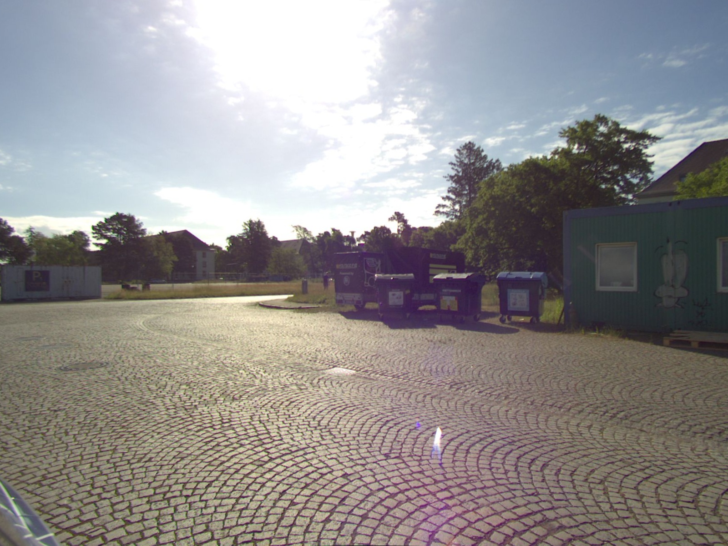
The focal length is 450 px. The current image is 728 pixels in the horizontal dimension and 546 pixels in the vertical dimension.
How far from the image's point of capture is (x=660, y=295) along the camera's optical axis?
10410 mm

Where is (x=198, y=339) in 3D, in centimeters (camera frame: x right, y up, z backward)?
(-432, -168, -1190)

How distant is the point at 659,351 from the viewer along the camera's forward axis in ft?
27.7

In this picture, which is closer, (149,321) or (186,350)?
(186,350)

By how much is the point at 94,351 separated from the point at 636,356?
34.5ft

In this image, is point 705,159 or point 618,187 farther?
point 705,159

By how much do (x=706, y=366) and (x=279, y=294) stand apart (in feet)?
131

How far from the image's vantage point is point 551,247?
30.8 meters

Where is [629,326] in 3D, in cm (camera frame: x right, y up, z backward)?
(635, -124, -1079)

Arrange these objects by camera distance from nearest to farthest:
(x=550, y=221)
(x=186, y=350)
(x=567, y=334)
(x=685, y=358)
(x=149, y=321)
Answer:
(x=685, y=358) < (x=186, y=350) < (x=567, y=334) < (x=149, y=321) < (x=550, y=221)

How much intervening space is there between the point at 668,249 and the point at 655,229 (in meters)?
0.52

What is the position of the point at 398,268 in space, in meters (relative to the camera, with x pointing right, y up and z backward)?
(1.28, 0.16, -16.75)

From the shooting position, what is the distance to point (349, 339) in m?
11.0

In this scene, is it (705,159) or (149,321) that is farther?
(705,159)

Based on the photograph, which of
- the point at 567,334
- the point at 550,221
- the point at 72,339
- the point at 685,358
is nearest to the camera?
the point at 685,358

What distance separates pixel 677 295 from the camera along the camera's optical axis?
10.2 meters

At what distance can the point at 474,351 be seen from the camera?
914 cm

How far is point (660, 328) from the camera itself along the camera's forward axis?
10.4 meters

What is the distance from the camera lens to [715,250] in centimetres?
979

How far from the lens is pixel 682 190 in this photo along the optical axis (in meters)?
49.5

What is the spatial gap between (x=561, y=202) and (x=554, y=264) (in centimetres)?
486

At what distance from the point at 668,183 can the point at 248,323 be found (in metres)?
64.8

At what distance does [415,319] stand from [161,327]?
813 centimetres
